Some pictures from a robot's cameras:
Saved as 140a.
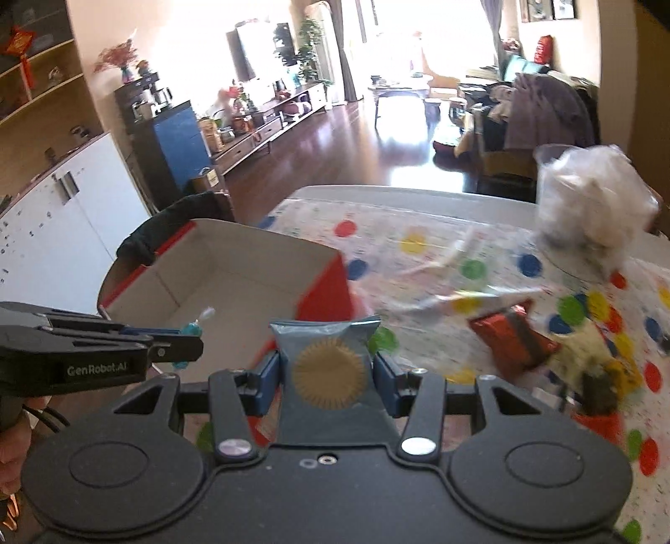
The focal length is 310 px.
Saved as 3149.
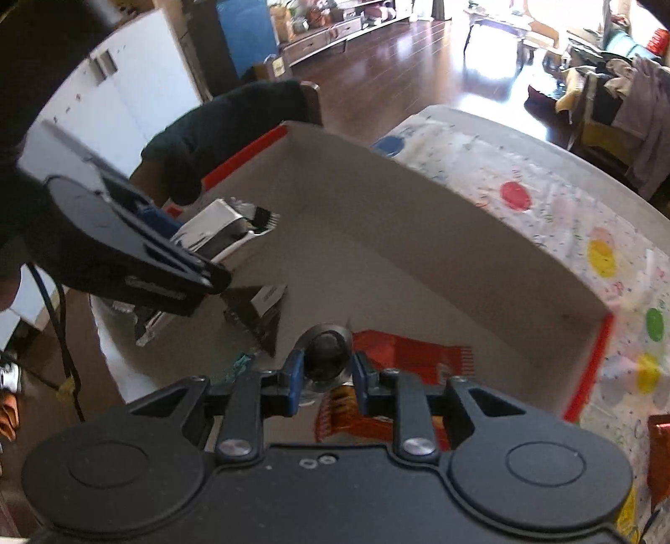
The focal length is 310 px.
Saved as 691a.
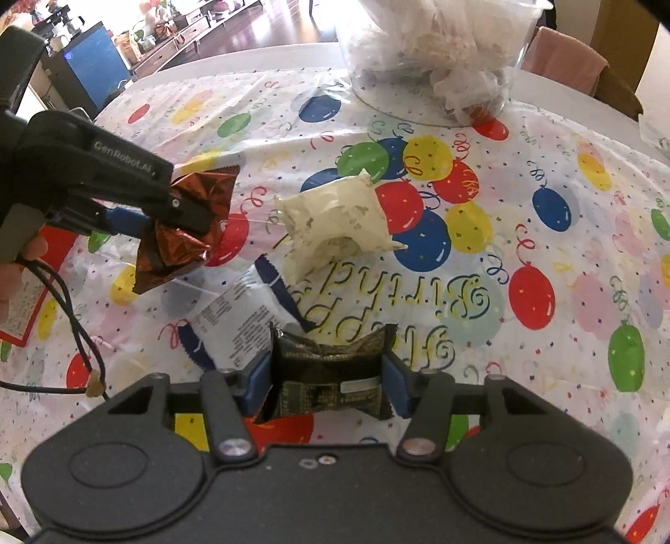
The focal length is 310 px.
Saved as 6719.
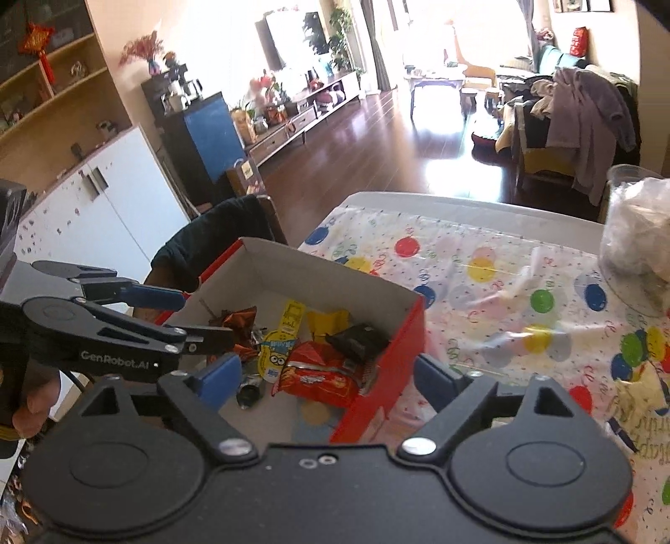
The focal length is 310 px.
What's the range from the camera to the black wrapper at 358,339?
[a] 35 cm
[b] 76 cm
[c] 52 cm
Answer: [a]
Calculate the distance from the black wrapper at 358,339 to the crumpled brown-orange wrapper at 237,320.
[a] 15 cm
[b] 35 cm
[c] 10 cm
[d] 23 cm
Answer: [a]
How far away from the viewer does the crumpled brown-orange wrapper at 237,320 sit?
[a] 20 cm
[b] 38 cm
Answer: [b]
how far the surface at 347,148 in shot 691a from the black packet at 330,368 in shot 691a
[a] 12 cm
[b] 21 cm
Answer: [b]
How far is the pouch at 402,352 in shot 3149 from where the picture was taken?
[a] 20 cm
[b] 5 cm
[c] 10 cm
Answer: [a]
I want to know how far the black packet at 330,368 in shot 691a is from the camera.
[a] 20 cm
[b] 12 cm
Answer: [b]
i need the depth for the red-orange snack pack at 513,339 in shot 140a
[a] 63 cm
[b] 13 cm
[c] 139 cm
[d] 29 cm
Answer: [d]
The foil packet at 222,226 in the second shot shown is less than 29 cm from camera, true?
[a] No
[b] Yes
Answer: [b]
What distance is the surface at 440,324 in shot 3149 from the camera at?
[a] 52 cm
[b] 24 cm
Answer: [b]
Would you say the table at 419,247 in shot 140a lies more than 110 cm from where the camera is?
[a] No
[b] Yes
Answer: [a]
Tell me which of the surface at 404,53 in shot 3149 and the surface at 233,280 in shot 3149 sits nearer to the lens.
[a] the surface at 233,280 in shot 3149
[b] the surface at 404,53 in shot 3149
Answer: [a]
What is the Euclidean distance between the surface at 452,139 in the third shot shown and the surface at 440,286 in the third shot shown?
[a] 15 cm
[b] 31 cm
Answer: [a]
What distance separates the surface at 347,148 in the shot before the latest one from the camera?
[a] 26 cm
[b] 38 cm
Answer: [a]
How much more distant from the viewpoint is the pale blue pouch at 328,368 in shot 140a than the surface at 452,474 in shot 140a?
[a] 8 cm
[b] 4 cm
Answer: [a]
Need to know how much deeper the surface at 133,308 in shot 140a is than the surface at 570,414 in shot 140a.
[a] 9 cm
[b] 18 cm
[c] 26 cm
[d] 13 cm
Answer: [b]
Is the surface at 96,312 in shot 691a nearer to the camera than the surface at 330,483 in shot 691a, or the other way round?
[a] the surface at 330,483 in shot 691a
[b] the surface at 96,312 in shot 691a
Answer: [a]
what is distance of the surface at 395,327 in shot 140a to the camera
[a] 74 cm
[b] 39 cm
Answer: [b]
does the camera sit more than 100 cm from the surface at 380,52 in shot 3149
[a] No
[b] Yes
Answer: [b]
